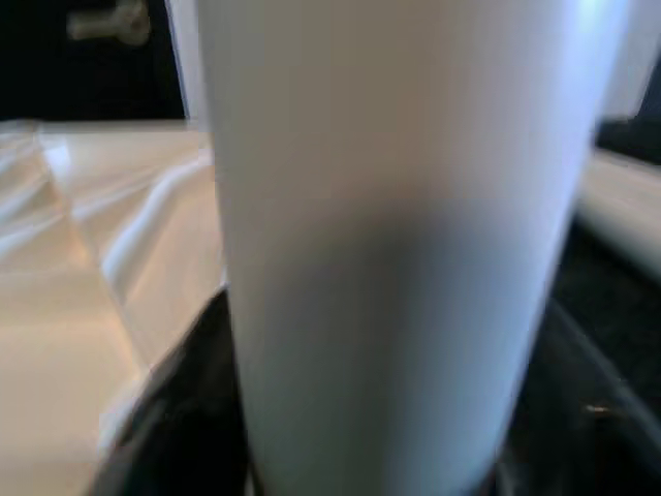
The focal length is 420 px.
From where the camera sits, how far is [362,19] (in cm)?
4.1

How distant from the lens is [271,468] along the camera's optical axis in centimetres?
6.1

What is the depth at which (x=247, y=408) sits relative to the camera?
0.061m

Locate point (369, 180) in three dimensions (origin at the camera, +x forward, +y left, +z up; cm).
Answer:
(4.7, -0.4, 0.7)

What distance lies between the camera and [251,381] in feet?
0.194

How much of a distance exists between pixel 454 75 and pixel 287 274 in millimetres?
31

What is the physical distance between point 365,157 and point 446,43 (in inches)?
0.55

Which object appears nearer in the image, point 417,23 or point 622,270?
point 417,23

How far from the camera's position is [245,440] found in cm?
6.2

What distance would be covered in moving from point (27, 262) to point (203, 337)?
9.60 inches

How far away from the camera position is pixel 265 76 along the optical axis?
0.151ft

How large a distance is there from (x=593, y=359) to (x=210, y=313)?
2.38 inches

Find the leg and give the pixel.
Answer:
(392,228)

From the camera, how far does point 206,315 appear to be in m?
0.071

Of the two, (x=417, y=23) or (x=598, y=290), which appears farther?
(x=598, y=290)

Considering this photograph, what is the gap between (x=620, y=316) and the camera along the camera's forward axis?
200 millimetres

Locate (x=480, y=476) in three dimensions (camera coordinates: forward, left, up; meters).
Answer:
(0.061, -0.022, -0.035)
